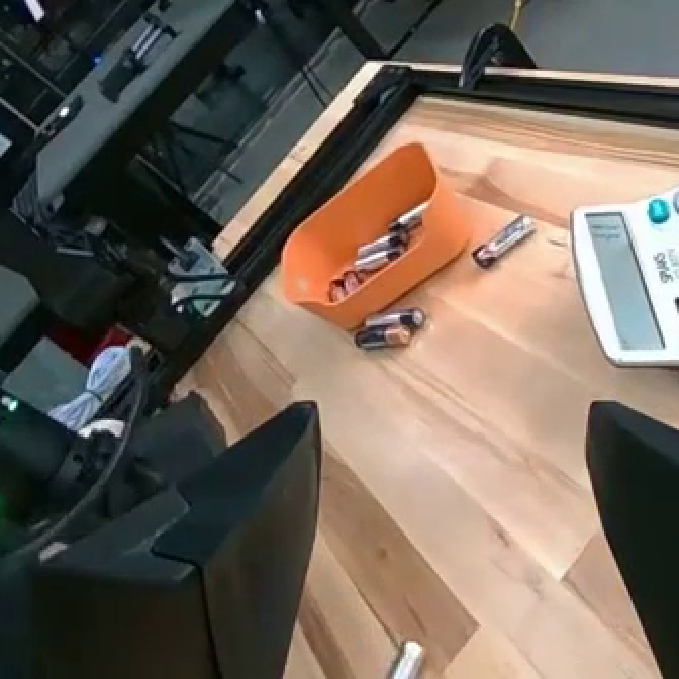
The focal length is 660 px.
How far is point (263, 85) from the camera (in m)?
3.835
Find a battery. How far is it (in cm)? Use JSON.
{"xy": [518, 231], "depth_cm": 47.7}
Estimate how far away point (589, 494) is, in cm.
33.8
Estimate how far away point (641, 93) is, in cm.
47.2
